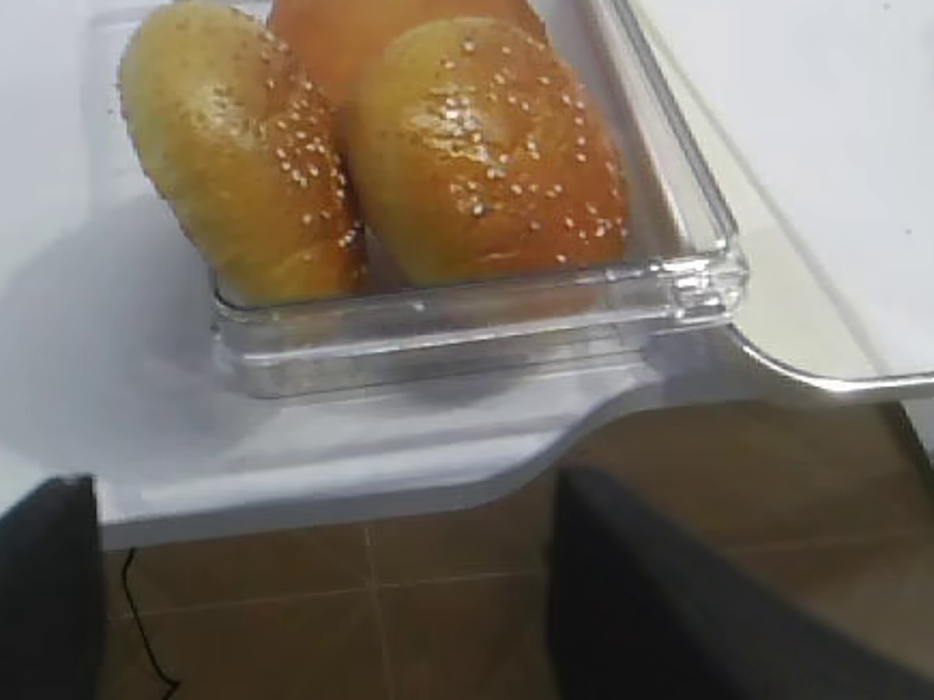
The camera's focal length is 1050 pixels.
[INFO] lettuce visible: N
[INFO] forward distance from the gripper tips along the gripper's axis to the sesame buns near (368, 147) (inches): 6
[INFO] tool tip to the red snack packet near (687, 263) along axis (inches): Not in the image
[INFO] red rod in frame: N
